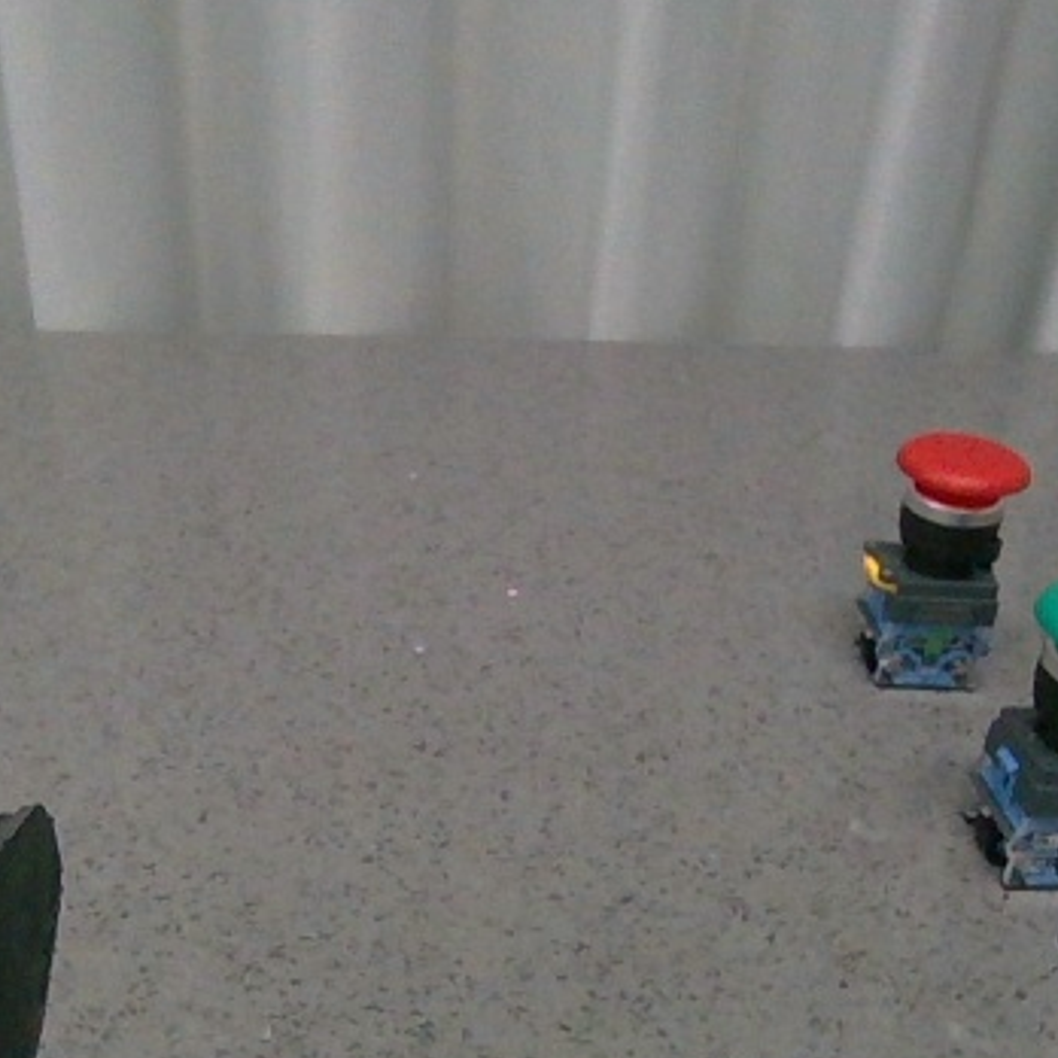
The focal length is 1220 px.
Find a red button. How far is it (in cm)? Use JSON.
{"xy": [959, 469], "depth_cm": 35.3}
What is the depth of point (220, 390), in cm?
61.9
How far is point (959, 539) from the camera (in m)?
0.361
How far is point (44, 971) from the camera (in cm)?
9.6
